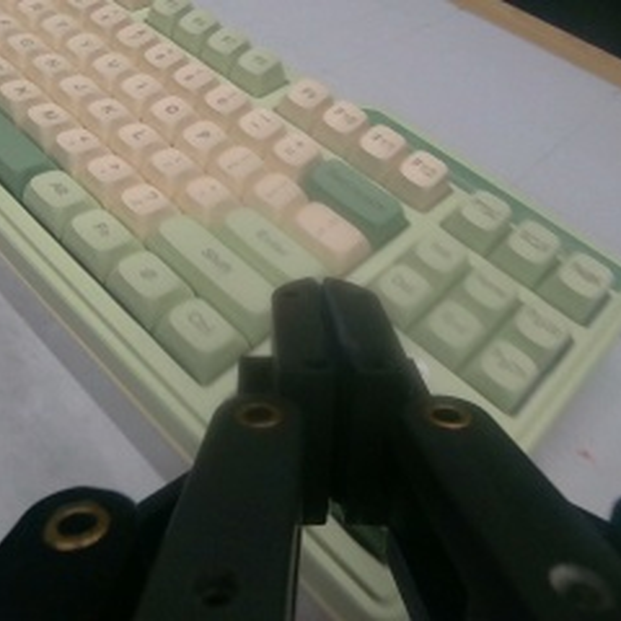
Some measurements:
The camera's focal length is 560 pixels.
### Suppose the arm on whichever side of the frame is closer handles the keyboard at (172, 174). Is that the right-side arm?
No.

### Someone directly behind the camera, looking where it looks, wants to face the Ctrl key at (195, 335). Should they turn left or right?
Left.

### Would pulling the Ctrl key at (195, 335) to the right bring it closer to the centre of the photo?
Yes.

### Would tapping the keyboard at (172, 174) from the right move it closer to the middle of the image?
No.

